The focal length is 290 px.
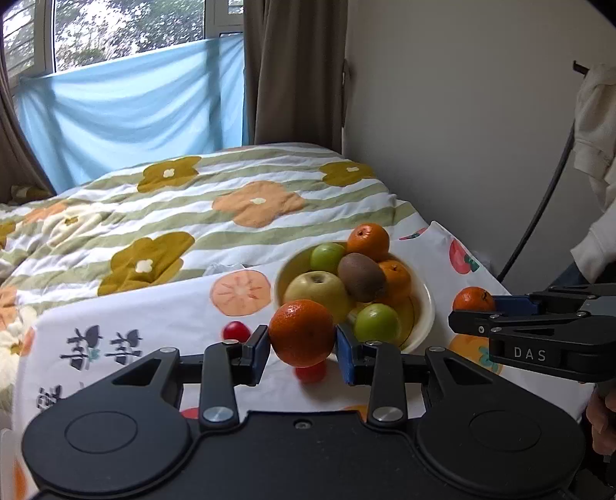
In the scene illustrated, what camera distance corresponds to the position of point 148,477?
0.121ft

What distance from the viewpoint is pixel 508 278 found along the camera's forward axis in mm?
754

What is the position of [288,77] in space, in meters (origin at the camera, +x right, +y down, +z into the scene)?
(-0.074, -0.940, 1.201)

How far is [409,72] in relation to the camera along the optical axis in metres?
0.880

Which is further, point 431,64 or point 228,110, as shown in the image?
point 228,110

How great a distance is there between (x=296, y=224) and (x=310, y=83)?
3.117 feet

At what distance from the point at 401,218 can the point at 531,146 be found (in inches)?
18.65

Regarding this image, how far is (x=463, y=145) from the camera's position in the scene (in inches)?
31.31

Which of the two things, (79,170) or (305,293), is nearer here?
(305,293)

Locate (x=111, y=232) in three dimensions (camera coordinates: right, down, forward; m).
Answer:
(-0.627, -0.115, 0.786)

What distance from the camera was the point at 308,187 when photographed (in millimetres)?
993

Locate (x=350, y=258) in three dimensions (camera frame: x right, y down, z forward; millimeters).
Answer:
(55, -10, 330)

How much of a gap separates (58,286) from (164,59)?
1187mm

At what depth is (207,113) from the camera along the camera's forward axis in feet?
4.377

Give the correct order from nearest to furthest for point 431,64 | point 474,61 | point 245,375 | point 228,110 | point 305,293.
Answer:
point 245,375 → point 305,293 → point 474,61 → point 431,64 → point 228,110

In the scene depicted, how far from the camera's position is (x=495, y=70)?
0.557m

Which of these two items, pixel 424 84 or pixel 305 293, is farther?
pixel 424 84

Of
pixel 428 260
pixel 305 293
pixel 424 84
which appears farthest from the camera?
pixel 424 84

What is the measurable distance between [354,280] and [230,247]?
0.485 m

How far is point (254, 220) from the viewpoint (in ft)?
2.717

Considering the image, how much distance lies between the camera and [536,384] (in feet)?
0.851

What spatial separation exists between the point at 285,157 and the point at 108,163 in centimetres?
99.7

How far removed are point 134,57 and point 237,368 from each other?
160.7 cm
